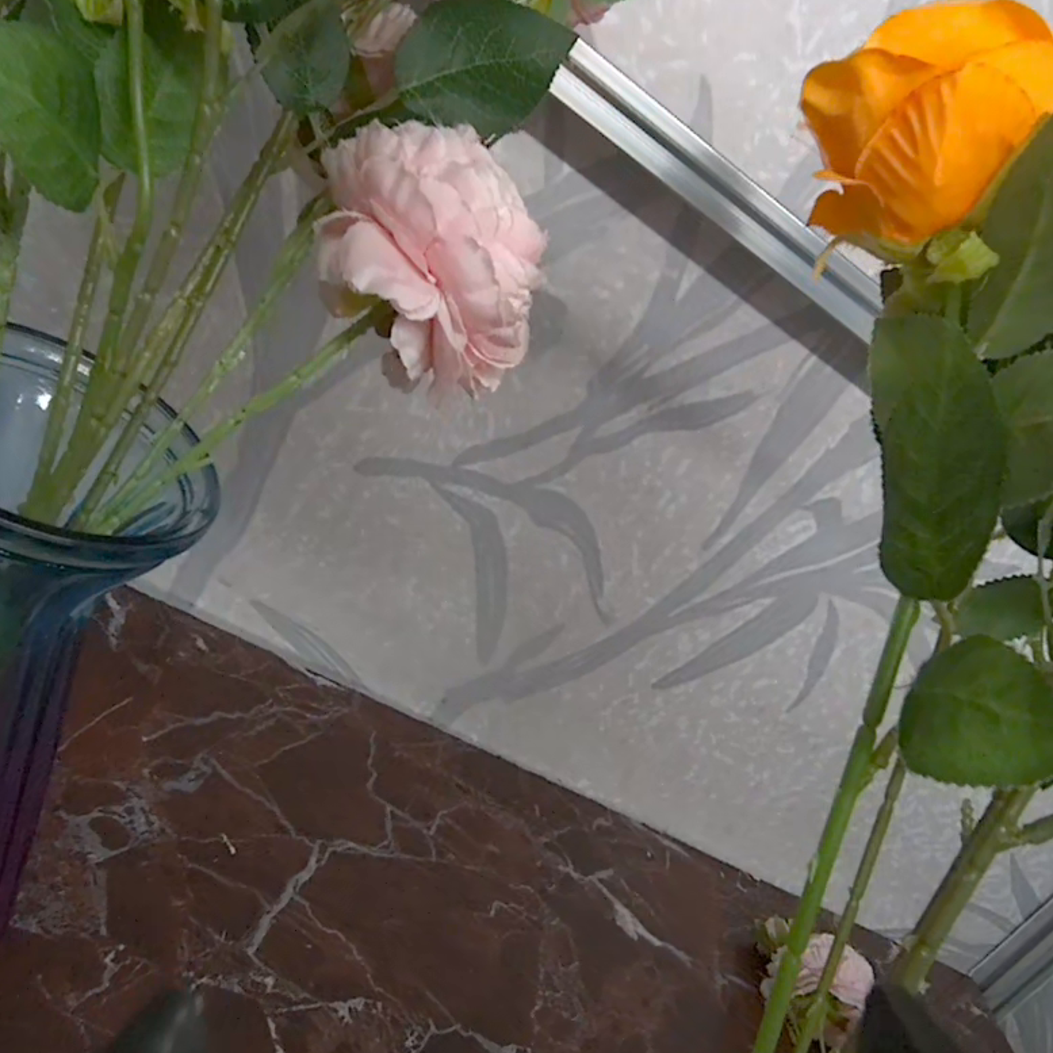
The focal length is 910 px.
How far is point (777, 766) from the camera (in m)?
0.755
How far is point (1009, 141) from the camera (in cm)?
23.5
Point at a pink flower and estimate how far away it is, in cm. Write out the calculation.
Position in the image: (429, 238)
Edge pixels: (317, 242), (538, 269)
Span in the image = sqrt((538 - 317)**2 + (269 - 242)**2) = 223 px
Physical span ~ 6.3 cm
Depth = focal length * physical span / span in the image = 910 * 6.3 / 223 = 25.7 cm
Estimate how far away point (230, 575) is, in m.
0.625
